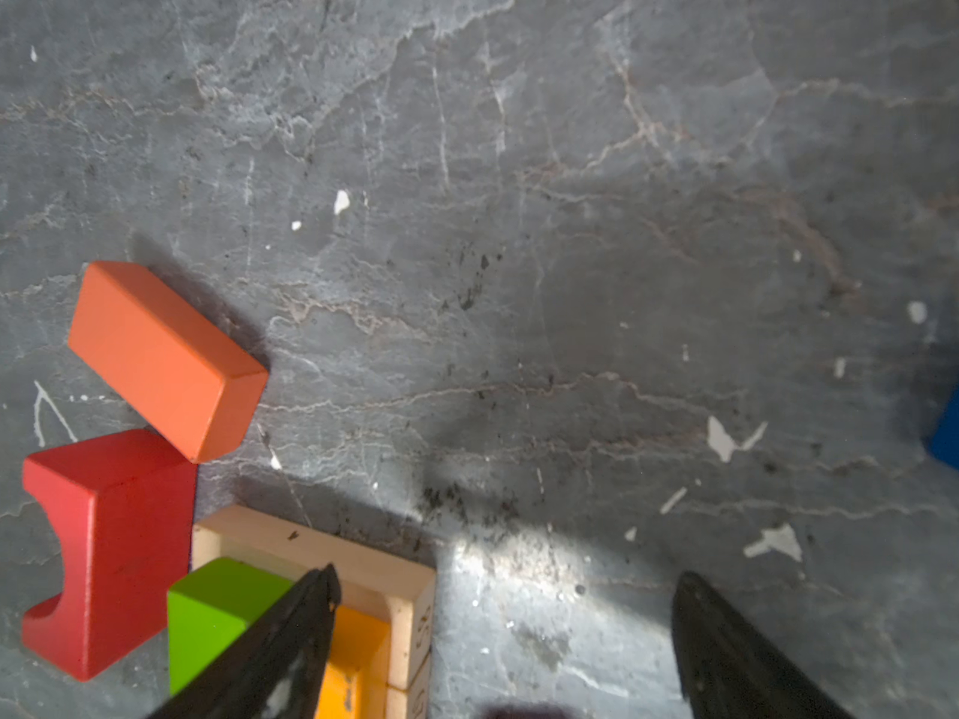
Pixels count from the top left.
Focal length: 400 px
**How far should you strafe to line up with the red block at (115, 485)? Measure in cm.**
left: 10.9cm

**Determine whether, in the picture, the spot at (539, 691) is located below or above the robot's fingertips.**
below

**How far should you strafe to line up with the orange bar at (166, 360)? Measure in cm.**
left: 9.4cm

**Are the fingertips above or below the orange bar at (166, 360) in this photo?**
below

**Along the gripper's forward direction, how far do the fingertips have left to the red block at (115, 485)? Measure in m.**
about 0.027m

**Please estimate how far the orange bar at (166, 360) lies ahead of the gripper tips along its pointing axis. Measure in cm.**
about 4.2cm

